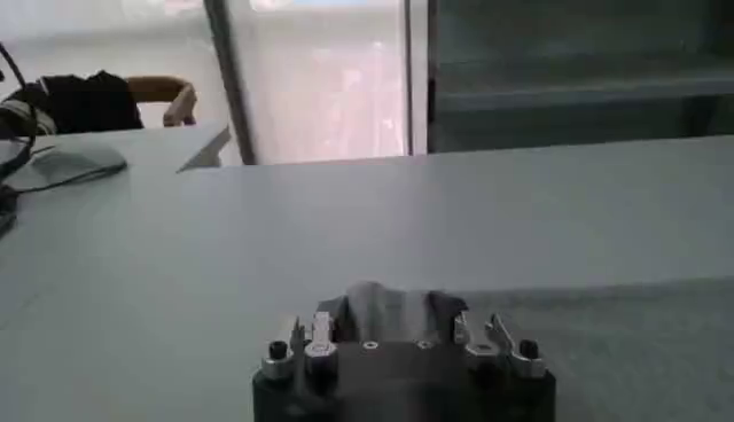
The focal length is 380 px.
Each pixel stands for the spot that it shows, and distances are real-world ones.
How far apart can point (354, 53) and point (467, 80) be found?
574mm

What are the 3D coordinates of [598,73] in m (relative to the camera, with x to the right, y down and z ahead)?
(0.611, -0.377, 0.998)

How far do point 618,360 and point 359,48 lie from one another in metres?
1.43

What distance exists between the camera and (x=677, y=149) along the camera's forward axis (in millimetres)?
401

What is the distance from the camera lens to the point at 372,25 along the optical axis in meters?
1.38

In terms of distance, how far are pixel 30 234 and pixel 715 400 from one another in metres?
0.50

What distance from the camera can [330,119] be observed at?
156.0 cm

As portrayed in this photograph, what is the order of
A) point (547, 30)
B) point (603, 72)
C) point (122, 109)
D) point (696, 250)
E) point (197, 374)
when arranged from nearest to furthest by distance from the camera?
point (197, 374), point (696, 250), point (603, 72), point (547, 30), point (122, 109)

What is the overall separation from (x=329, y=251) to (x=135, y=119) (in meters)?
1.41

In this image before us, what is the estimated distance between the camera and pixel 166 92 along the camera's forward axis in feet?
4.51

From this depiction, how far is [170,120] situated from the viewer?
1048 mm

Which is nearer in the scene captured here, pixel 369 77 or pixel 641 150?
pixel 641 150

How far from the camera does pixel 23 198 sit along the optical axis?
414mm

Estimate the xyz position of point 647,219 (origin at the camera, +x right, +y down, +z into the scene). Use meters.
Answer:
(0.217, 0.003, 0.292)

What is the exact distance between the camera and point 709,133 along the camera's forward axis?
1.25 meters

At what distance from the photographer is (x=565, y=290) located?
0.753ft

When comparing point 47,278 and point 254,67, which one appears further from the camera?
point 254,67

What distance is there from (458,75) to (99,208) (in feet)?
3.15

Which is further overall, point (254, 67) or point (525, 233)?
point (254, 67)

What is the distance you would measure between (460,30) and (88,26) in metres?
1.40

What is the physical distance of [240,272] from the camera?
10.73 inches

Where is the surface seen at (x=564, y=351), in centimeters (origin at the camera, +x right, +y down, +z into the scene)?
(10.0, 6.9, 19.2)

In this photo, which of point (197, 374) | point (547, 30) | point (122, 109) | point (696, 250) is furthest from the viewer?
point (122, 109)
